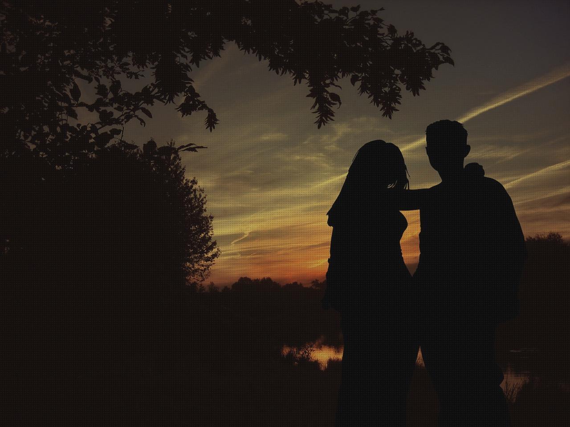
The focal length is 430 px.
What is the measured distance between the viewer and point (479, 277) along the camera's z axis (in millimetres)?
3354

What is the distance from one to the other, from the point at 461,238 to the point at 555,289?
38.1 meters

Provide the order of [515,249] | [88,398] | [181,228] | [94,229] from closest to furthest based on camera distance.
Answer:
[515,249] → [94,229] → [88,398] → [181,228]

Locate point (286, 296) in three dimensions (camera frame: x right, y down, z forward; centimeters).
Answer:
(13, 976, 5075)

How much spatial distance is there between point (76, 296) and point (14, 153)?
1.60 m

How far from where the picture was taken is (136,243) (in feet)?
15.0

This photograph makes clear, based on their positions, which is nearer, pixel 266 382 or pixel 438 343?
pixel 438 343

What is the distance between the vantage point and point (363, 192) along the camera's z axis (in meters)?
3.47

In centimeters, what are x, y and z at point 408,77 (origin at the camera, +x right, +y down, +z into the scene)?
(142, -157, 500)

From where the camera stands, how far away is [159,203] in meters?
5.12

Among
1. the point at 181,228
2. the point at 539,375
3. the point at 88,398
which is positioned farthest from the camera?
the point at 181,228

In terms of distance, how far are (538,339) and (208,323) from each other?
25406mm

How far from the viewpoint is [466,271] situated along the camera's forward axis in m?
3.39

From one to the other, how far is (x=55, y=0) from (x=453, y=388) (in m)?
4.98

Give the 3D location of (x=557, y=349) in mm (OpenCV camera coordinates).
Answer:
(16805, 8410, 26609)

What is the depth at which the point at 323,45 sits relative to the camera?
171 inches

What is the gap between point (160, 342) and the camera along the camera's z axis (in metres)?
13.4

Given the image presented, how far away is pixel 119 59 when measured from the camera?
16.2ft

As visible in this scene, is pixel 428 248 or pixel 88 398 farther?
pixel 88 398

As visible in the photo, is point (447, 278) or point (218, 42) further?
point (218, 42)

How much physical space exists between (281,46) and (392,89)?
150cm

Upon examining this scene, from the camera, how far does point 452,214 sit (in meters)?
3.48

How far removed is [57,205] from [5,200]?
1.56 feet
